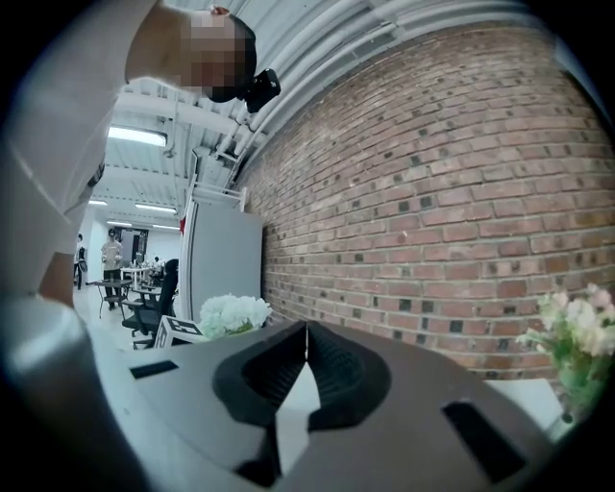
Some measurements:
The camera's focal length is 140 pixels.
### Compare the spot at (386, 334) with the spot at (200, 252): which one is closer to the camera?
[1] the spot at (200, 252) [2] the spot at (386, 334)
2

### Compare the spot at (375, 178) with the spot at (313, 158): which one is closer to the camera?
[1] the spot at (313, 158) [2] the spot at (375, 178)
2

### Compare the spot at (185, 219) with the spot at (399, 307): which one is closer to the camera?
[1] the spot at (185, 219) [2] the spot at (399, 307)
2

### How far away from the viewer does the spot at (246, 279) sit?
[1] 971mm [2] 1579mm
1

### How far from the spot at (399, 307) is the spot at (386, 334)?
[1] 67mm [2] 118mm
2

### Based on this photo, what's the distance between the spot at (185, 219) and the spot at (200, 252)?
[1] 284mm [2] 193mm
1

